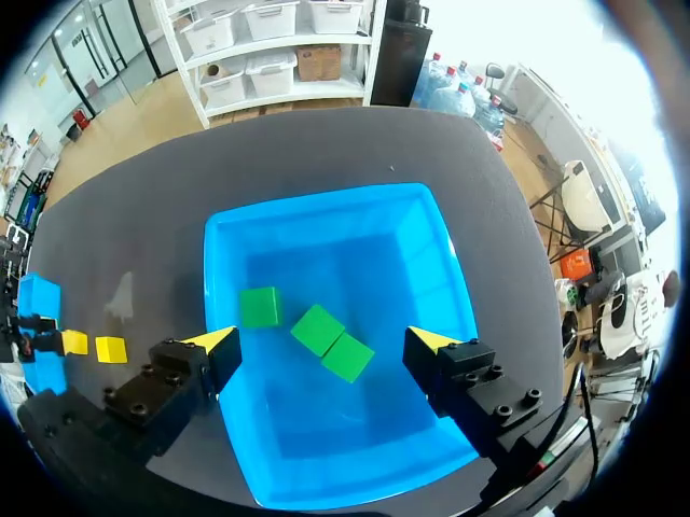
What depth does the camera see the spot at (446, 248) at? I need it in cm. 14
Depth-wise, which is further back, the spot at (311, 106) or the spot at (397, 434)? spot at (311, 106)
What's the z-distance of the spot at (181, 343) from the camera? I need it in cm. 8
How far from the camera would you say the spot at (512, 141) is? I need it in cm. 119
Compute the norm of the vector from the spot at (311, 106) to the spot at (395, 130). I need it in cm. 132
